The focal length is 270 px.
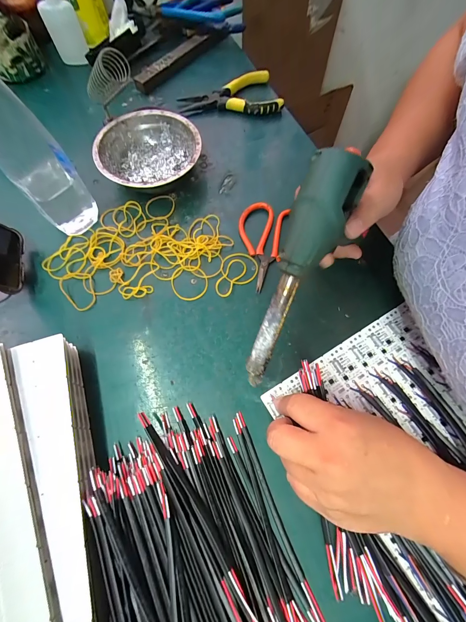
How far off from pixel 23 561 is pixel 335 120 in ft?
3.435

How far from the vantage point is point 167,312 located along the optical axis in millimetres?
289

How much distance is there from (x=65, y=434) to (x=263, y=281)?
9.07 inches

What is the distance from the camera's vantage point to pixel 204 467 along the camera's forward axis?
0.227m

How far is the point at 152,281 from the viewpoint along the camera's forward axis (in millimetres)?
300

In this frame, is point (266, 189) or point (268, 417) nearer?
point (268, 417)

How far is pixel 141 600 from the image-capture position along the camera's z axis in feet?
0.578

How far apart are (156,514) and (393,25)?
110.4 centimetres

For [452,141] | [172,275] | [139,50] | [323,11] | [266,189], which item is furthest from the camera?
[323,11]

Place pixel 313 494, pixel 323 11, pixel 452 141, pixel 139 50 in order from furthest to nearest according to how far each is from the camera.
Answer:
pixel 323 11
pixel 139 50
pixel 452 141
pixel 313 494

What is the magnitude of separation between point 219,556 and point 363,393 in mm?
181

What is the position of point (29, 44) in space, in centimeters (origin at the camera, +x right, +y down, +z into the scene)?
(-28.8, -37.5, 37.4)

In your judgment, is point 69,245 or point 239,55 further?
point 239,55

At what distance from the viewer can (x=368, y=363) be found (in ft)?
0.883

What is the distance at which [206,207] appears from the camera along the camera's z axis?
340 mm

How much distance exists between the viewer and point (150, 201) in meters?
0.340

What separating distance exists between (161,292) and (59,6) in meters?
0.405

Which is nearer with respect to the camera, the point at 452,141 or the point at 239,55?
the point at 452,141

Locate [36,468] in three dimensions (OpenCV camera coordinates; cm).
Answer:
(-14.8, 11.8, 20.0)

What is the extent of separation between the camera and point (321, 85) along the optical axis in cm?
68.2

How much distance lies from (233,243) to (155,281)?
0.333 ft

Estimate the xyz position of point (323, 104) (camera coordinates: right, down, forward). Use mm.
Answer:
(248, -567, 728)

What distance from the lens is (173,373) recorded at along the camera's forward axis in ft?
0.872
